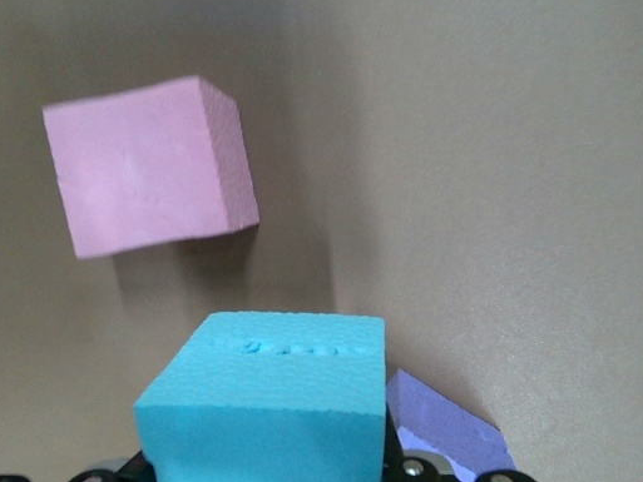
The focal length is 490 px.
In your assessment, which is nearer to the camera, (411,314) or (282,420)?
(282,420)

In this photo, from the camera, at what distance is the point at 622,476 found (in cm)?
23.2

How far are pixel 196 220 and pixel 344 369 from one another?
0.290ft

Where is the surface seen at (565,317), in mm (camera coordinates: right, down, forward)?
(115, 36, 227)

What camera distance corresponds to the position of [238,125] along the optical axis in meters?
0.231

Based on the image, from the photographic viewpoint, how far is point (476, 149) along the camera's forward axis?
22.4cm

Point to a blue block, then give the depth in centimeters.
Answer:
(270, 428), 10.7 centimeters

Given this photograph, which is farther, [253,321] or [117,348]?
[117,348]

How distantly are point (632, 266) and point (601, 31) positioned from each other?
105 millimetres

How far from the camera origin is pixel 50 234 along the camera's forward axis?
10.04 inches

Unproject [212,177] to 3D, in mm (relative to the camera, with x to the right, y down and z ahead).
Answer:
(-40, -24, 180)

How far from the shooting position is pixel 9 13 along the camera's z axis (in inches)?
9.67

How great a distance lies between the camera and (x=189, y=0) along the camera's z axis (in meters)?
0.233

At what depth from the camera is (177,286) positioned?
0.249 metres

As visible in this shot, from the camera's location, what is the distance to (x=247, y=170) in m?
0.232

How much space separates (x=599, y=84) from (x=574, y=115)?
0.017 metres

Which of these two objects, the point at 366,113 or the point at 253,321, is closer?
the point at 253,321

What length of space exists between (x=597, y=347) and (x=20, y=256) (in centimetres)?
29.7
